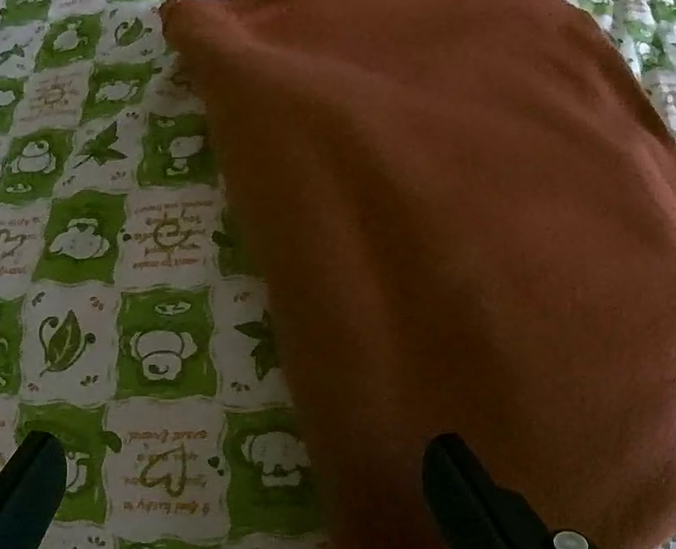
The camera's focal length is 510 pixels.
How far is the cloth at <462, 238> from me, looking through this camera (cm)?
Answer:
16.5 cm.
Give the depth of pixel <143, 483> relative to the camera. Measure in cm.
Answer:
15.8 cm.
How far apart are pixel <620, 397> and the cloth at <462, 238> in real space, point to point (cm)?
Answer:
7.6 cm.
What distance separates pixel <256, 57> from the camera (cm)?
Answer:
19.9 cm.
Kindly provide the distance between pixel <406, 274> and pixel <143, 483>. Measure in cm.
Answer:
11.4 cm.
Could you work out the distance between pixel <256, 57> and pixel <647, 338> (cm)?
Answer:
18.6 cm.
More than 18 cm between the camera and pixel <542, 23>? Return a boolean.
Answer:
True
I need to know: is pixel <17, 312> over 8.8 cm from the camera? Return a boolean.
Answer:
True
